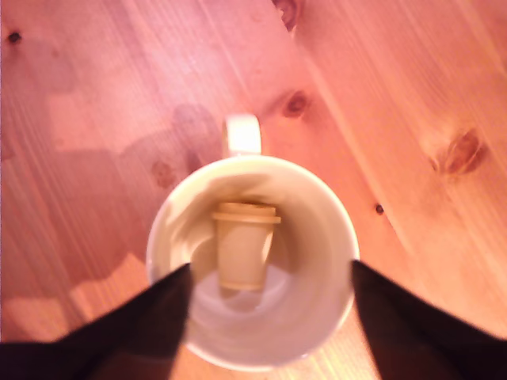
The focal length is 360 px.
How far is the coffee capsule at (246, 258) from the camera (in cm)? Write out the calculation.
True size ~ 4.5 cm
Endpoints: (246, 203), (246, 290)
Apparent size = 290 - 203 = 87 px
Distance from the camera = focal length * true size / apparent size = 360 * 4.5 / 87 = 18.6 cm
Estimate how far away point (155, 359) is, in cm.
9.5
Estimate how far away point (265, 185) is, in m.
0.165
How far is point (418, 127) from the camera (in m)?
0.247
